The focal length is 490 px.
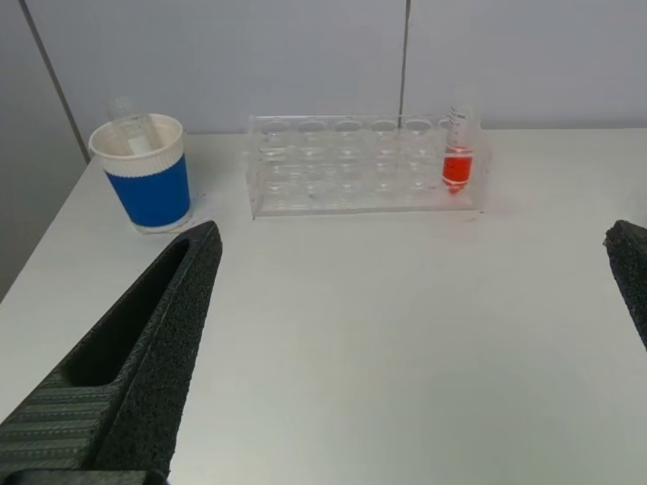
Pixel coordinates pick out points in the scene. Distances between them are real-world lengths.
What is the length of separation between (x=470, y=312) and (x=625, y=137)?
40.4 cm

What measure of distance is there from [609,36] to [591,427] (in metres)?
0.47

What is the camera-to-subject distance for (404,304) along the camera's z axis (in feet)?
1.41

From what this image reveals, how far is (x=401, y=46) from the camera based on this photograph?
573mm

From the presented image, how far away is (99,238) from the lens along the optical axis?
0.52m

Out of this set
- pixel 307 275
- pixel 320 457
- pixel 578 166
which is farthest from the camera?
pixel 578 166

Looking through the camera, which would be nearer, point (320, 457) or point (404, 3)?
point (320, 457)

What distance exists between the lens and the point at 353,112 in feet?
2.06

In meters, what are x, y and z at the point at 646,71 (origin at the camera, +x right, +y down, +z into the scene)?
(0.414, -0.220, 0.585)

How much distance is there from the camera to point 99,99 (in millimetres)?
631

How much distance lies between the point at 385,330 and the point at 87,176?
41.7 cm

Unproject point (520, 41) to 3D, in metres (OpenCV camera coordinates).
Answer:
(0.236, -0.241, 0.566)

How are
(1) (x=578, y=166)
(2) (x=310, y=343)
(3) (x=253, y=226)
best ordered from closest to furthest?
(2) (x=310, y=343)
(3) (x=253, y=226)
(1) (x=578, y=166)

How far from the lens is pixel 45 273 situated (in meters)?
0.49

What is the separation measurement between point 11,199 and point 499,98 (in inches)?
27.53

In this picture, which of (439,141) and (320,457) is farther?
(439,141)

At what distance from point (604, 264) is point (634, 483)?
0.712 ft

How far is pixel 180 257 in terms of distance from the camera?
0.11 meters

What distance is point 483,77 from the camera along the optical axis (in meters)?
0.60

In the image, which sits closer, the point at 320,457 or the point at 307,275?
the point at 320,457

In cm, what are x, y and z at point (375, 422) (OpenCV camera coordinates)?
(3.8, 12.9, 34.8)

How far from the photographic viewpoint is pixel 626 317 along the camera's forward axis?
1.322ft

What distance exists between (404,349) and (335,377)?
2.39 inches
